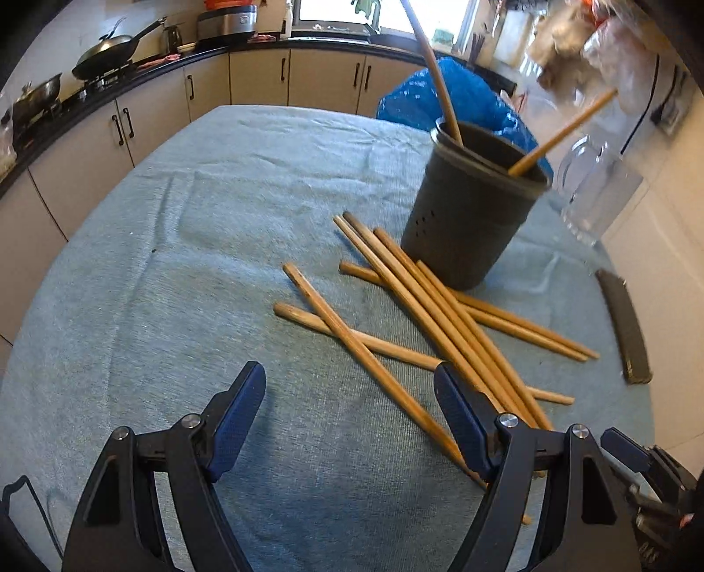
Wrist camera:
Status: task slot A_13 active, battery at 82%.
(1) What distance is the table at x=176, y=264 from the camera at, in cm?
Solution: 17.0
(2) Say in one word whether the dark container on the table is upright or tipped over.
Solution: Upright
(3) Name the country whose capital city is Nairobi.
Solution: Kenya
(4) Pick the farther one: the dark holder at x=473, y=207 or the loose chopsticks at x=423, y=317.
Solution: loose chopsticks
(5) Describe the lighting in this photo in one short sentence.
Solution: The kitchen is well lit, with bright daylight coming through the window at the back.
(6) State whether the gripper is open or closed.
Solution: It is open.
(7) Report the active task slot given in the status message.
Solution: The active task slot is A_13.
